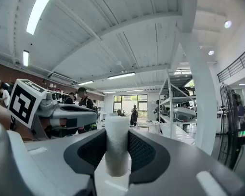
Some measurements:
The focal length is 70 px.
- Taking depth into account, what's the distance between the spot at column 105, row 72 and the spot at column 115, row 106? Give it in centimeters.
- approx 296.4 centimeters
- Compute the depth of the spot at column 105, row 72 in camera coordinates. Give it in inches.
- 123.4 inches or so.
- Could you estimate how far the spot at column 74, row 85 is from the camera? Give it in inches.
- That's 163.4 inches.
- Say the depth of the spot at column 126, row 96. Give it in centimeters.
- It's 534.7 centimeters away.
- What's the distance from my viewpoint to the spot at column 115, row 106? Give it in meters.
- I'd estimate 5.446 meters.
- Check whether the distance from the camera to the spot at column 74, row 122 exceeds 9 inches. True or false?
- false
